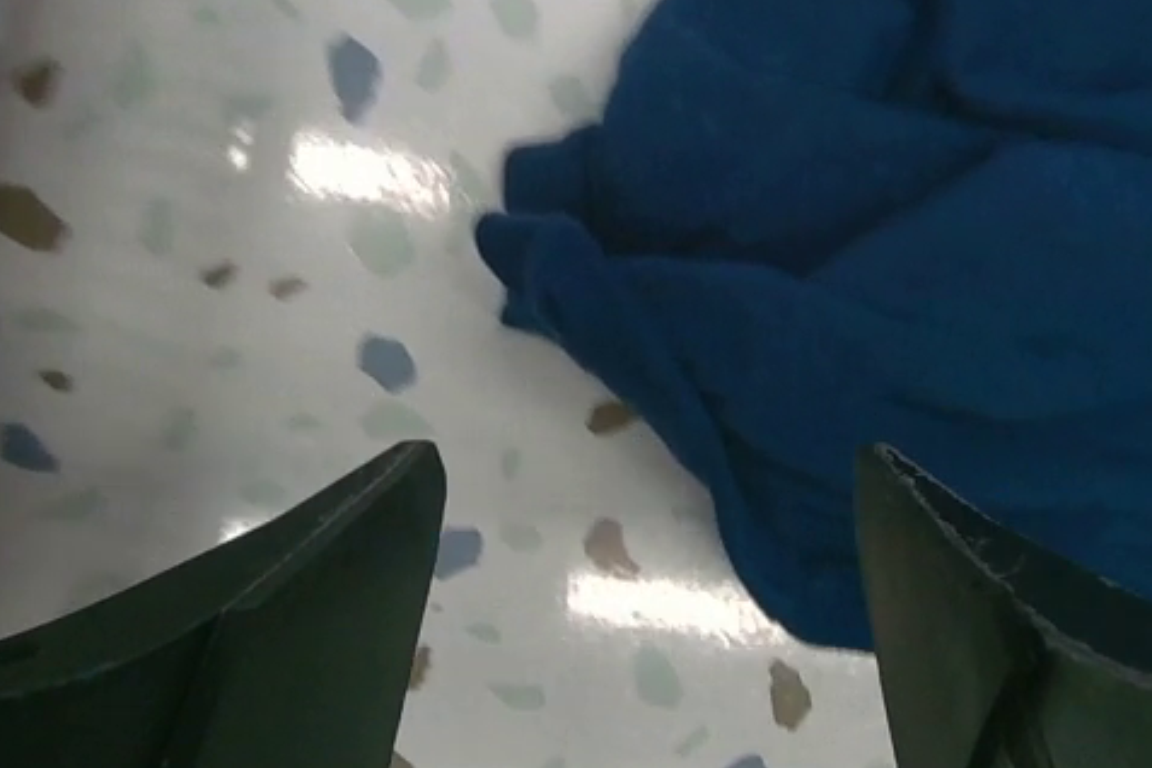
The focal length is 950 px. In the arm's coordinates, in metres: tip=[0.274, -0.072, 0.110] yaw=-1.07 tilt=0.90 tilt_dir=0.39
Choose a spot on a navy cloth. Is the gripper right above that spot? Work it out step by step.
Navy cloth: at (1032, 167)
Spot straight below the gripper: (604, 417)
Offset right in the picture ≈ 0.100 m
Offset up in the picture ≈ 0.063 m
Picture right, in the arm's axes = (cos(yaw), sin(yaw)) = (cos(-1.07), sin(-1.07)) = (0.480, -0.877)
Picture up, in the arm's axes = (-sin(yaw), cos(yaw)) = (0.877, 0.480)
Move = offset right · picture right + offset up · picture up = 0.100 · (0.480, -0.877) + 0.063 · (0.877, 0.480) = (0.103, -0.057) m
Goal = tip + move = (0.274, -0.072) + (0.103, -0.057) = (0.377, -0.129) m
Length of the move = √(0.103² + (-0.057)²) = 0.118 m
Lined up (within 0.02 m)? 0.118 ≥ 0.02, so no
